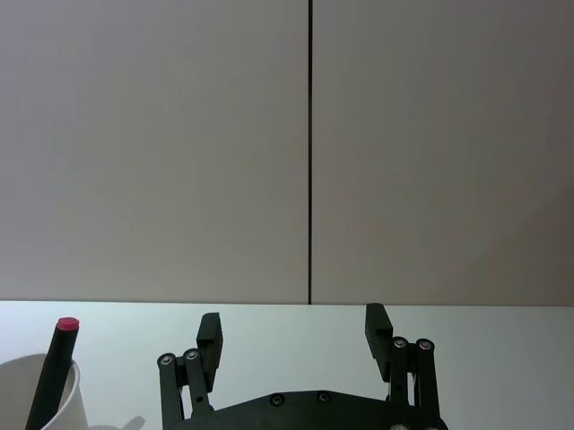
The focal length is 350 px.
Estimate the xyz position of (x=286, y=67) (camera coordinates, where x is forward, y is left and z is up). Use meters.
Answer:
(0.361, -0.002, 0.152)

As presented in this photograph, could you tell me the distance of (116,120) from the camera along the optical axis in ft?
1.292

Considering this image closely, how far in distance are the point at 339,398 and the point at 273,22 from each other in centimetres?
33.9

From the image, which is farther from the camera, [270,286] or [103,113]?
[270,286]

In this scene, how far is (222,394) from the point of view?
0.372 metres

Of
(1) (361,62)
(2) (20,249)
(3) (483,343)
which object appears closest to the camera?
(1) (361,62)

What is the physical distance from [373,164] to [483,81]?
13.6cm

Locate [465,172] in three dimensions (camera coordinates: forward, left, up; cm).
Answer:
(39.9, -20.5, 4.9)

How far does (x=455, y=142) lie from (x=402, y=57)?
0.110 m

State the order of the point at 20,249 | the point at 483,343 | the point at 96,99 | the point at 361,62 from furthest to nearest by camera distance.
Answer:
the point at 20,249
the point at 483,343
the point at 96,99
the point at 361,62

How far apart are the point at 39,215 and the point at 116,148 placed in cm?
15.2

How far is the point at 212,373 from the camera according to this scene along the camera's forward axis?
0.151 metres

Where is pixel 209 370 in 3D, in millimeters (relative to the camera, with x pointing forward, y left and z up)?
(148, 32, -65)

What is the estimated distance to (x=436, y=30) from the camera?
0.338 meters

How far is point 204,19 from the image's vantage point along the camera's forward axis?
34.6cm

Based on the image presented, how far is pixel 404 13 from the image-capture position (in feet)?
1.095

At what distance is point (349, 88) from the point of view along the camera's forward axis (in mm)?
367

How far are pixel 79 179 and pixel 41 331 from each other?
0.684ft

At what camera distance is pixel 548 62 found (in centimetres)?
34.4

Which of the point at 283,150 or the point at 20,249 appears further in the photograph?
the point at 20,249

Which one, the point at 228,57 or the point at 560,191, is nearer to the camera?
the point at 228,57

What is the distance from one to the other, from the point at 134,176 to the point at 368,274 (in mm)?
320

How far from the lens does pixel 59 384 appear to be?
0.256 m
